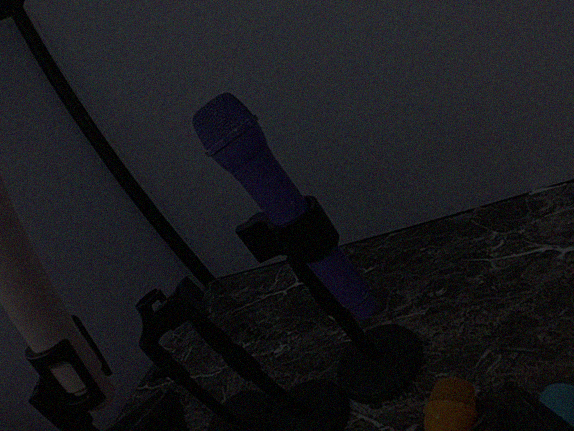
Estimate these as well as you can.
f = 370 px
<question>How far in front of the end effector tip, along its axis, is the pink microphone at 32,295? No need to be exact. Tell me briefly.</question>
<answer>5 centimeters in the pointing direction.</answer>
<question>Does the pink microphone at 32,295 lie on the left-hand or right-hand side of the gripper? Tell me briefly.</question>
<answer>My answer: left.</answer>
